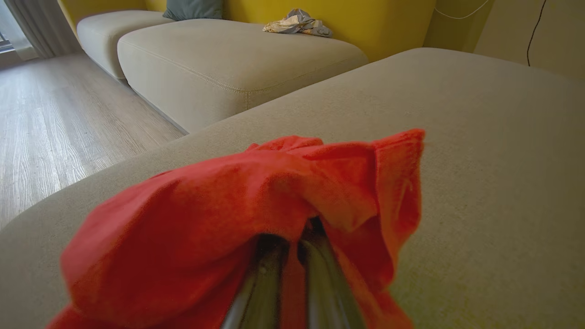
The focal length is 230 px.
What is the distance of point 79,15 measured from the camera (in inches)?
61.99

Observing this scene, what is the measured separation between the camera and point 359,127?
0.313 meters

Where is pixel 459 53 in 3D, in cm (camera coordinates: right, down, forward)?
(43.5, -28.9, 57.8)

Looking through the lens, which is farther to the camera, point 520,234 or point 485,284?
point 520,234

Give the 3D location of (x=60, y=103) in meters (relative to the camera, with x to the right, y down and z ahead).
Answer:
(-1.311, -0.347, 1.224)

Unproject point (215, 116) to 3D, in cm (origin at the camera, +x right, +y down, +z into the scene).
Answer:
(-19.3, -12.0, 56.9)

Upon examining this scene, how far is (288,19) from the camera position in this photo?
737 millimetres

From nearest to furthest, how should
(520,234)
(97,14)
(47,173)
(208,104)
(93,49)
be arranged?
(520,234), (208,104), (47,173), (93,49), (97,14)

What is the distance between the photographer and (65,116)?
1.102 meters

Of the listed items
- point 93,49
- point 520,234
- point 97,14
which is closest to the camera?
point 520,234

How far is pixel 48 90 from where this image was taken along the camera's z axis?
4.497ft

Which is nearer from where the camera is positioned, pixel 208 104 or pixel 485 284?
pixel 485 284

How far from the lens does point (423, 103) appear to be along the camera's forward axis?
1.192 ft

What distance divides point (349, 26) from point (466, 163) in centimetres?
68.0

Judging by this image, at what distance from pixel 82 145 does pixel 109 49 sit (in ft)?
1.719

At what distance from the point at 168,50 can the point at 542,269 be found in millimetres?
932

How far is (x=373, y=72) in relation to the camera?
488 millimetres

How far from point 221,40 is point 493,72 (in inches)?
28.31

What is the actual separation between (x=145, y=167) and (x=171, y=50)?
0.612 metres

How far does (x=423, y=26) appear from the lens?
0.748m

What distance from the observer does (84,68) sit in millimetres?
1637

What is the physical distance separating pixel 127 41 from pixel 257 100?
815 mm

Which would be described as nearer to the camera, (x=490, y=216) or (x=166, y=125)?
(x=490, y=216)
